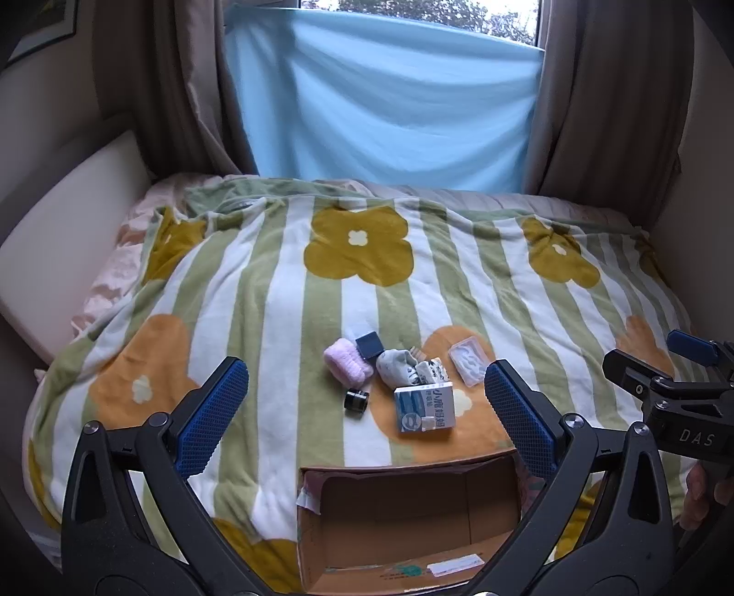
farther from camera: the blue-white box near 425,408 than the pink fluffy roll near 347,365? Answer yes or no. No.
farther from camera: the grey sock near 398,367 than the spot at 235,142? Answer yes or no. No.
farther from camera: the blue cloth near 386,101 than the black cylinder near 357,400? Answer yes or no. Yes.
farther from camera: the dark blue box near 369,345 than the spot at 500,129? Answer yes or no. No.
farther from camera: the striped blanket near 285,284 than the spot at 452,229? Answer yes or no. No.
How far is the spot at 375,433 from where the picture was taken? 397 millimeters.
